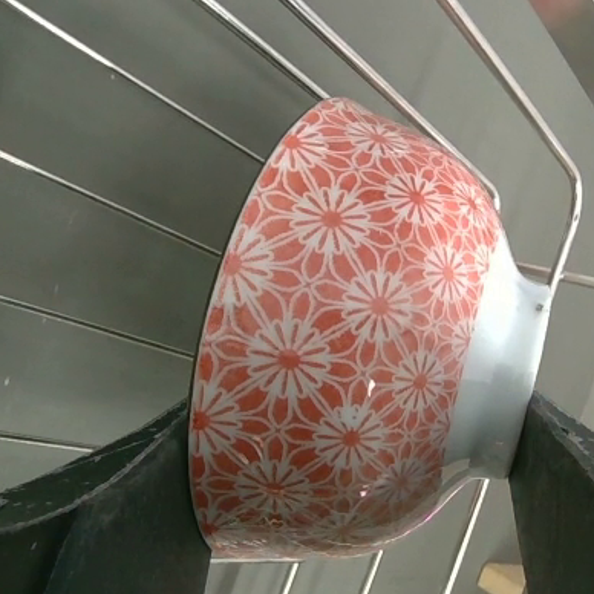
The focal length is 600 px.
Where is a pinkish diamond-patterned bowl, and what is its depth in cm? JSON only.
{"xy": [374, 332], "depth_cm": 10.0}
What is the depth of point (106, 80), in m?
0.160
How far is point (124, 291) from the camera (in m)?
0.176
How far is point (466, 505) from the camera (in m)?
0.348
